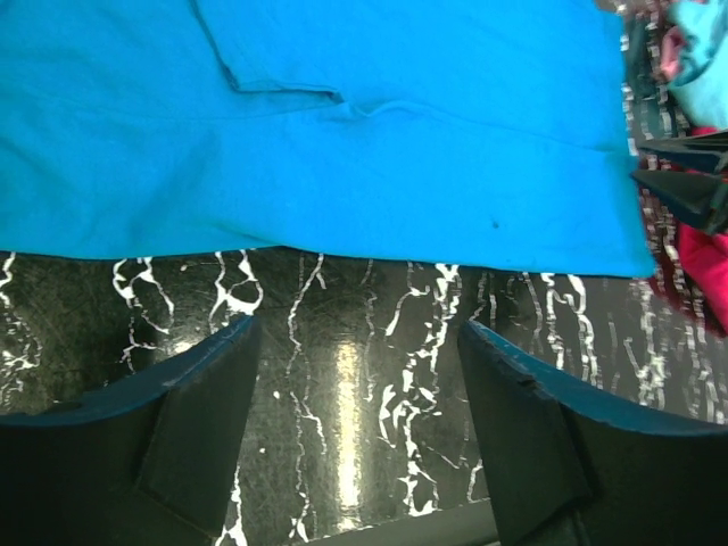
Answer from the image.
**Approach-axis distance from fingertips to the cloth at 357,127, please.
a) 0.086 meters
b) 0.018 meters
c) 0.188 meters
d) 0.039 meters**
c

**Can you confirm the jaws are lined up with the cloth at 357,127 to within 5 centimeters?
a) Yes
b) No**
a

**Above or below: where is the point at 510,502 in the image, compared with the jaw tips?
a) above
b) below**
b

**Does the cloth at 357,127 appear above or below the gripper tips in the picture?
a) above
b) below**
a

